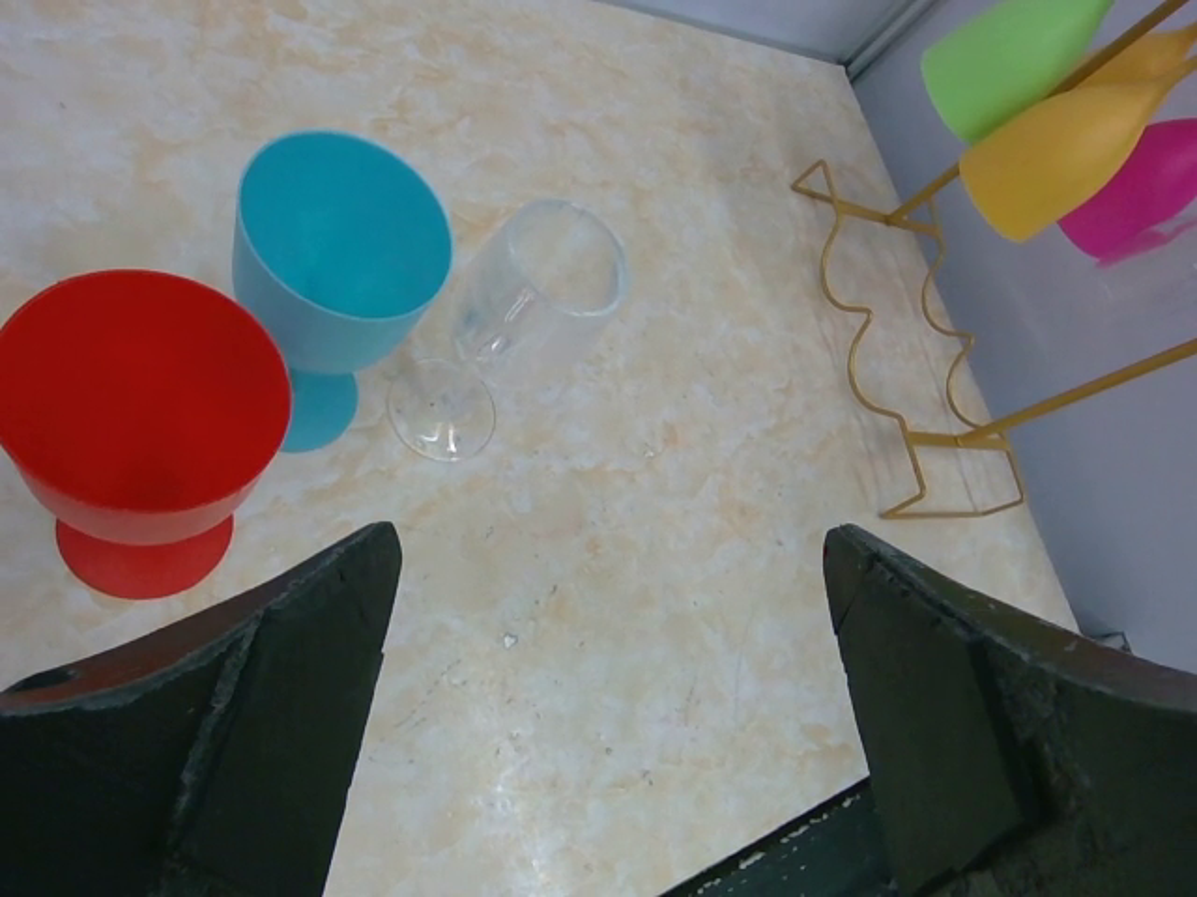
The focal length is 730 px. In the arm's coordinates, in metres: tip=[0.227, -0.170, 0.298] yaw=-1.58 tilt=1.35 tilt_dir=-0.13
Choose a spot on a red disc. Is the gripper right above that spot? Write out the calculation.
Red disc: at (122, 570)
Where the gripper would land: (353, 693)
Offset right in the image ≈ -0.115 m
Offset up in the image ≈ 0.046 m
Image right, in the arm's axes = (cos(yaw), sin(yaw)) = (cos(-1.58), sin(-1.58)) = (-0.009, -1.000)
Image up, in the arm's axes = (-sin(yaw), cos(yaw)) = (1.000, -0.009)
Move = offset right · image right + offset up · image up = -0.115 · (-0.009, -1.000) + 0.046 · (1.000, -0.009) = (0.047, 0.115) m
New position = tip + move = (0.227, -0.170) + (0.047, 0.115) = (0.274, -0.055) m
Distance to move = √(0.047² + 0.115²) = 0.124 m
Lined up (within 0.02 m)? 0.124 ≥ 0.02, so no
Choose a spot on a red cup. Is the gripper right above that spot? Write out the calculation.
Red cup: at (146, 393)
Where the gripper would land: (353, 693)
Offset right in the image ≈ -0.111 m
Offset up in the image ≈ 0.087 m
Image right, in the arm's axes = (cos(yaw), sin(yaw)) = (cos(-1.58), sin(-1.58)) = (-0.009, -1.000)
Image up, in the arm's axes = (-sin(yaw), cos(yaw)) = (1.000, -0.009)
Move = offset right · image right + offset up · image up = -0.111 · (-0.009, -1.000) + 0.087 · (1.000, -0.009) = (0.088, 0.110) m
New position = tip + move = (0.227, -0.170) + (0.088, 0.110) = (0.315, -0.060) m
Distance to move = √(0.088² + 0.110²) = 0.141 m
Lined up (within 0.02 m)? 0.141 ≥ 0.02, so no
